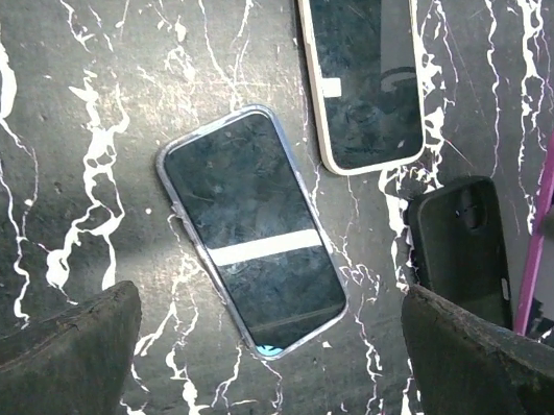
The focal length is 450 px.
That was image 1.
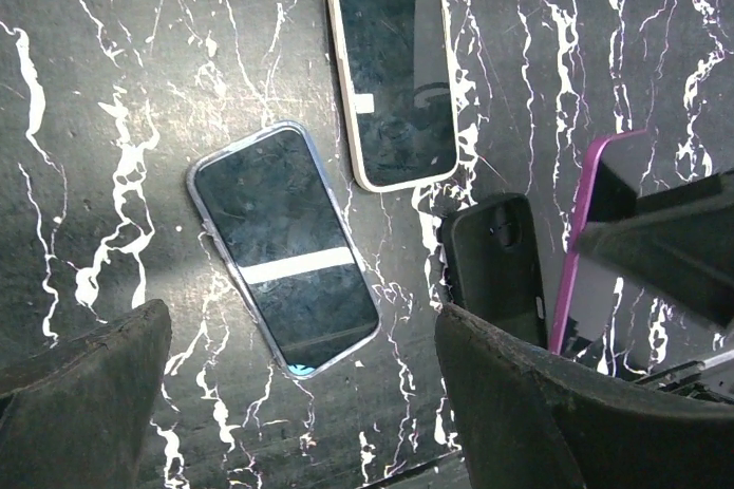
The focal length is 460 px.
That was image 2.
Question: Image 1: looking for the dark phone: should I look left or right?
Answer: right

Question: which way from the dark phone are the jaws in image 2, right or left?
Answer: left

